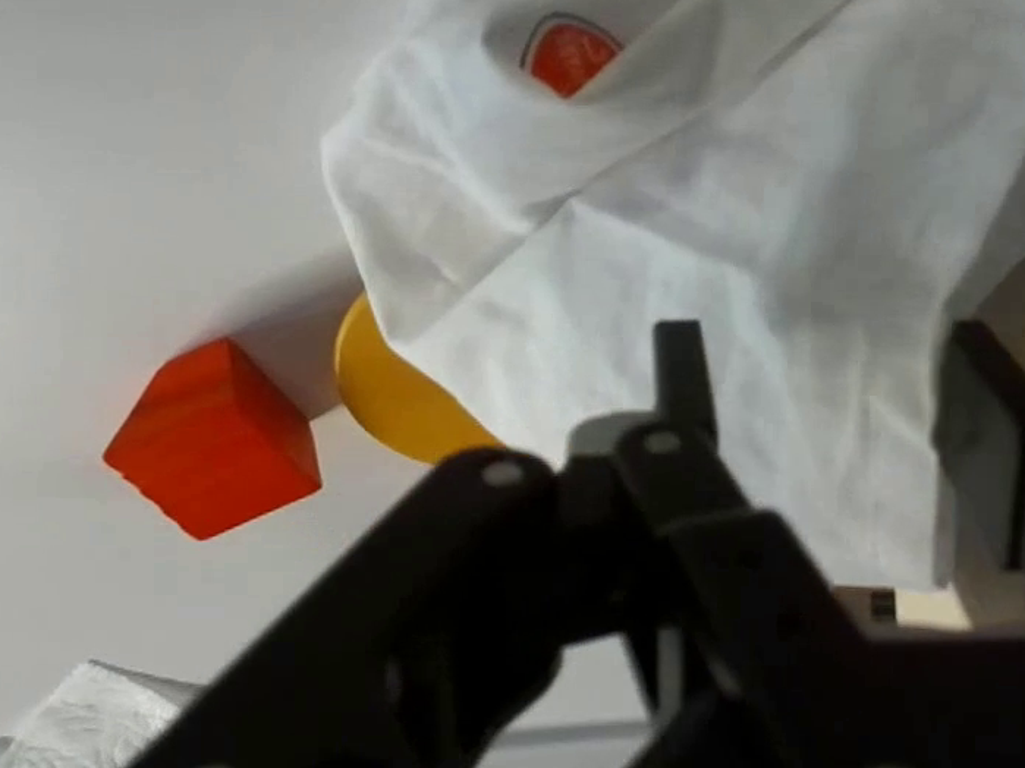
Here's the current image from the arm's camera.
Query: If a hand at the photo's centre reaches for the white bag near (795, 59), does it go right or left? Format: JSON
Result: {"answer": "right"}
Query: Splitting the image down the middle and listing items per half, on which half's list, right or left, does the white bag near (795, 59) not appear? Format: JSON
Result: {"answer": "left"}
